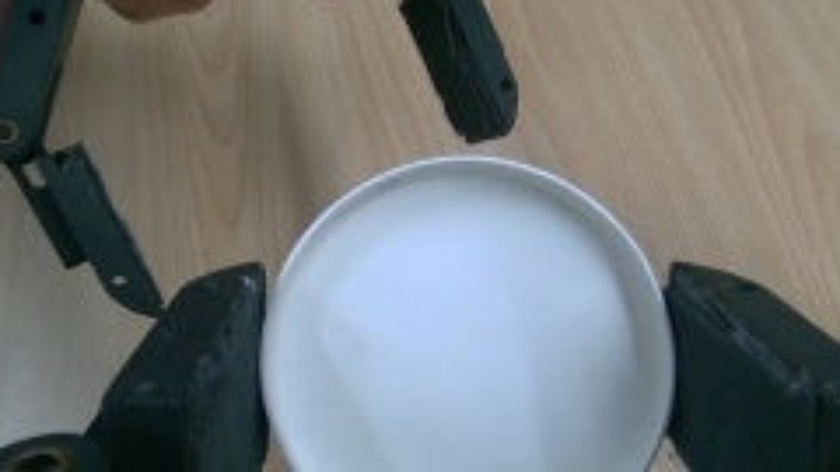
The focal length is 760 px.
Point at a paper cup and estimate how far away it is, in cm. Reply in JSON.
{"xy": [467, 354], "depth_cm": 9.0}
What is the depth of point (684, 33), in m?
0.339
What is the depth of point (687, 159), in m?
0.302
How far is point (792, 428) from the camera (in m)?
0.070
